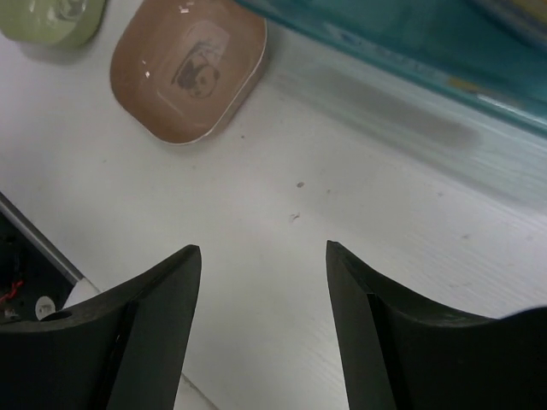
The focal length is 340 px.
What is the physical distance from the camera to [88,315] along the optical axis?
0.238 feet

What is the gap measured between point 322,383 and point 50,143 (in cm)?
39.0

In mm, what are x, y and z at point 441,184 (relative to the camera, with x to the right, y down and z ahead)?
(123, -17, 248)

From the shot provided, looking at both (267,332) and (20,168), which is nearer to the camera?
(267,332)

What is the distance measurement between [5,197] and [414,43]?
1.582 ft

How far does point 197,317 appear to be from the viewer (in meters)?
0.309

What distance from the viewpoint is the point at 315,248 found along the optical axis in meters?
0.276

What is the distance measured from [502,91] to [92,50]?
1.326 ft

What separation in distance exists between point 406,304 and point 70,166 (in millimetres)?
403

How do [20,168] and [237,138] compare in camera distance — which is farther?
[20,168]

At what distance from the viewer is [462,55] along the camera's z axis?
244 millimetres

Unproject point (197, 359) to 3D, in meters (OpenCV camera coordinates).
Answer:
(-0.070, 0.138, 0.306)

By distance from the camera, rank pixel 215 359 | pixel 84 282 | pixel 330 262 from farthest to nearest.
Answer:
pixel 84 282, pixel 215 359, pixel 330 262

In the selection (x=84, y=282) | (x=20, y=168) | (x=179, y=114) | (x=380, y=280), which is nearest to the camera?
(x=380, y=280)

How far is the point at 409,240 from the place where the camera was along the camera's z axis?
0.253m

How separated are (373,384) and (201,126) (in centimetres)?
28.0

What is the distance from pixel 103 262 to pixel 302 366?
22.7 centimetres

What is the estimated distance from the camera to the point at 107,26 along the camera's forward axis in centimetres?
37.3

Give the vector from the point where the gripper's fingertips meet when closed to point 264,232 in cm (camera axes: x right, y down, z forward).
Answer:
(-0.4, 0.3, 14.3)

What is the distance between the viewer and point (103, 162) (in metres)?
0.361

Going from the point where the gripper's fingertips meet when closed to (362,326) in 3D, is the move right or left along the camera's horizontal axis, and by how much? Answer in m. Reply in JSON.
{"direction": "right", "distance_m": 0.028}

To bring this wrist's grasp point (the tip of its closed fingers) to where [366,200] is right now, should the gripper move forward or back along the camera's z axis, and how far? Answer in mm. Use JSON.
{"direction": "forward", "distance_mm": 116}

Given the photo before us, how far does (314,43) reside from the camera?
288 millimetres

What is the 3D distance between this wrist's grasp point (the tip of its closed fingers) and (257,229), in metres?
0.146

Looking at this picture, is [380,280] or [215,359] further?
[215,359]

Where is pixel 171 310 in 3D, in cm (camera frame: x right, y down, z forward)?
(-3.3, 3.3, 10.6)

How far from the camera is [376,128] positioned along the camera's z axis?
0.266m
